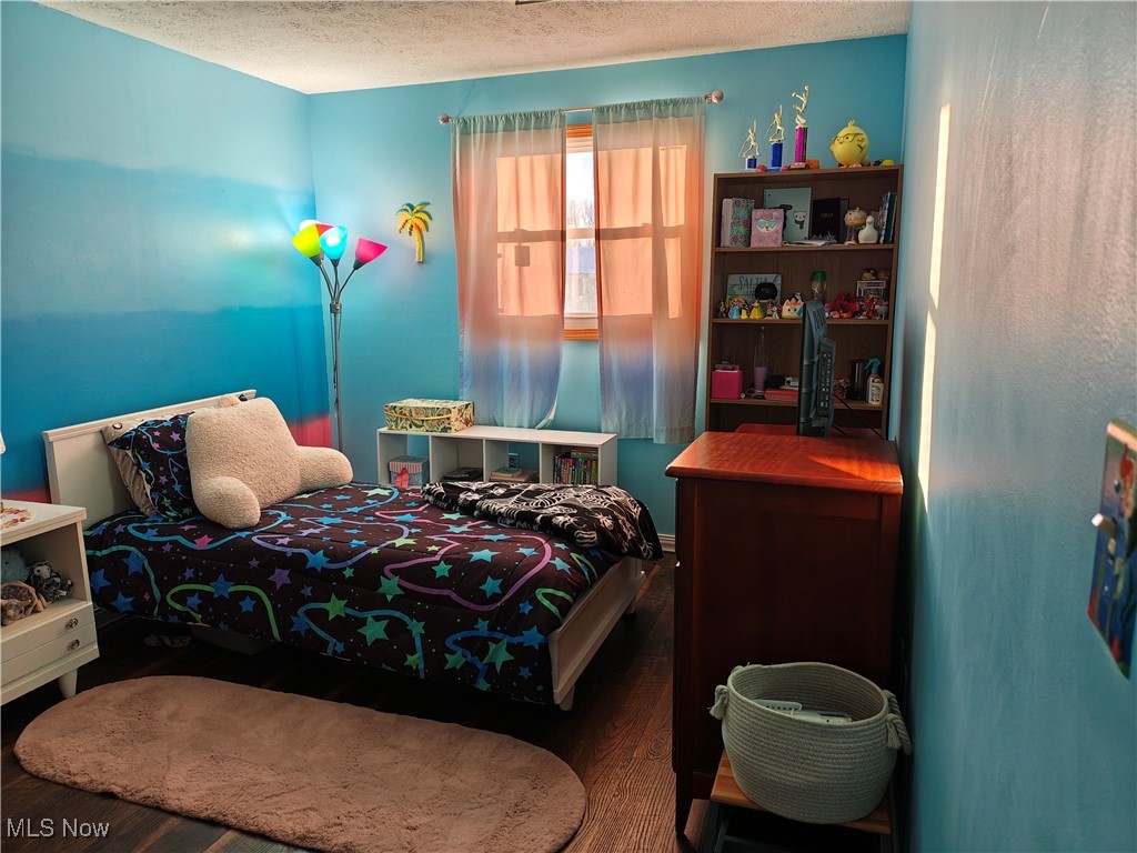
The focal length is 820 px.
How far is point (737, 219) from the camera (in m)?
3.625
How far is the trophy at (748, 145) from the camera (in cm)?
354.5
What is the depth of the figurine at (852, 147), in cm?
345.5
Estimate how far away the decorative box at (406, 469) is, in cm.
441.8
